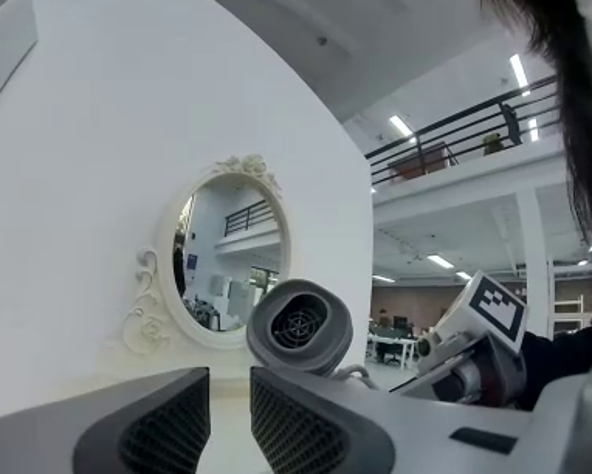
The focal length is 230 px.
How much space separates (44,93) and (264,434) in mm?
1010

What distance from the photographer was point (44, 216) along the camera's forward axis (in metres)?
0.403

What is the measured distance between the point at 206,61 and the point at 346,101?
409.6 cm

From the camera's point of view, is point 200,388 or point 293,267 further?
point 293,267

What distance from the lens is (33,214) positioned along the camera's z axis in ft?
1.254

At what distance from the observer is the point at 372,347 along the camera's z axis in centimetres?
583.2

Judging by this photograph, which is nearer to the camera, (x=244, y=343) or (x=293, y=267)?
(x=244, y=343)

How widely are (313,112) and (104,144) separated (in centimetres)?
103.0

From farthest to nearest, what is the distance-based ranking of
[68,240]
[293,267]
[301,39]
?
[301,39] > [293,267] > [68,240]

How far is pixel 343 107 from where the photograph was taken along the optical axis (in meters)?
4.293

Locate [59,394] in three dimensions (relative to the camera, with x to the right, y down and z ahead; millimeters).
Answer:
(-615, 439, 344)

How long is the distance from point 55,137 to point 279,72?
1078mm

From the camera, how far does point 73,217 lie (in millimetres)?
459

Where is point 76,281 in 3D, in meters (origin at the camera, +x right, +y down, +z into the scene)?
(-0.577, 0.116, 0.442)

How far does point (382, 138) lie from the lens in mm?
5230

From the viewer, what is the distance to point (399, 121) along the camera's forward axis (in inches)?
186.73

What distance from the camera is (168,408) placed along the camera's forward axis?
63mm

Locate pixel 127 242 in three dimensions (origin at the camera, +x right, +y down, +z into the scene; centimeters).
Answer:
(-47.2, 1.1, 55.0)

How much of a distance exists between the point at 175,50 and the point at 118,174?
2.014 ft

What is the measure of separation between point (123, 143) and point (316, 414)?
32.37 inches

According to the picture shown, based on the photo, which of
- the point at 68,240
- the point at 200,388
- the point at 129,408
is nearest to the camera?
the point at 129,408

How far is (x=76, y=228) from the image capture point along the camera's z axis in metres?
0.461

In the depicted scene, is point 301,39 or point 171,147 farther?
point 301,39
